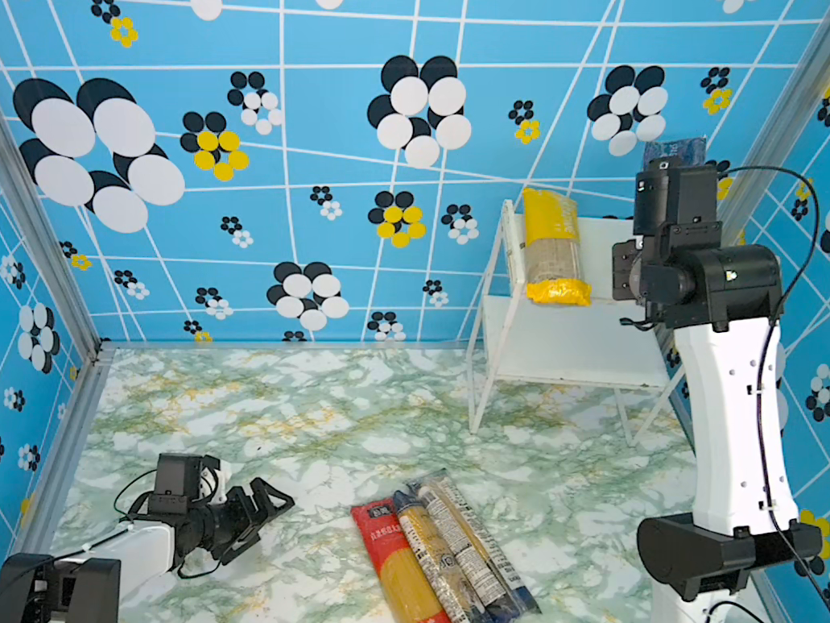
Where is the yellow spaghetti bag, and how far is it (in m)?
(554, 274), 0.800 m
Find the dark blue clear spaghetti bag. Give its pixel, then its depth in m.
(470, 613), 0.832 m
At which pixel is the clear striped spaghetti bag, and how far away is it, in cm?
(487, 572), 88.6 cm
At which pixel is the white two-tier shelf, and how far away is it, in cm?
(571, 347), 104.3 cm
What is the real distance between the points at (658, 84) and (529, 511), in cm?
67.6
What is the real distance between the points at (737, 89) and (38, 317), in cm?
118.9
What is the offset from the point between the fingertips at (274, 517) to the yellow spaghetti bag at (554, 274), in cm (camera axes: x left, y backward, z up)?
-39.0, 12.7, 35.3
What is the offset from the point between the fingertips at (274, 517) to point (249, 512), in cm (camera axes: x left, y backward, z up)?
2.6, 9.4, 2.7
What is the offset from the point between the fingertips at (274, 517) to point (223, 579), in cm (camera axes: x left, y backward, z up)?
7.8, 1.1, -9.4
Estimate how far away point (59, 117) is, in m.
0.900
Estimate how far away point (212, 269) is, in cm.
113.0
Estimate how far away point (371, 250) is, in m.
1.099
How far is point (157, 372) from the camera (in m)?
1.188
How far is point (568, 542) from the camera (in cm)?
95.0
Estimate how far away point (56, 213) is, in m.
1.031
